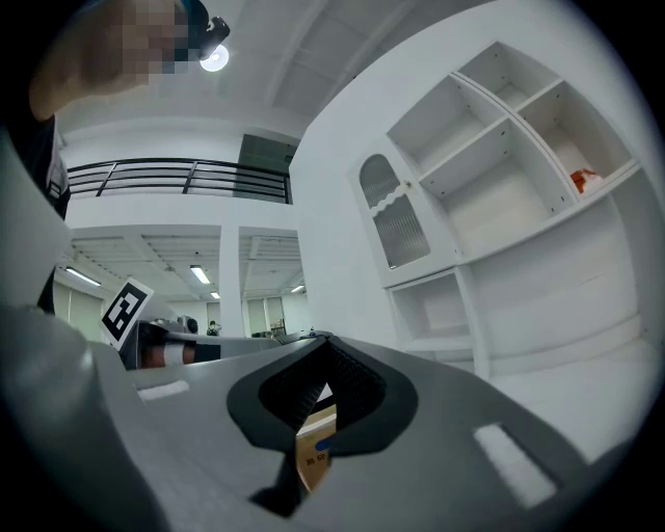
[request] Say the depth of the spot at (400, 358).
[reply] 0.07 meters
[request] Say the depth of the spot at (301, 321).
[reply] 5.33 meters
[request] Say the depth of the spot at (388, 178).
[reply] 0.57 meters
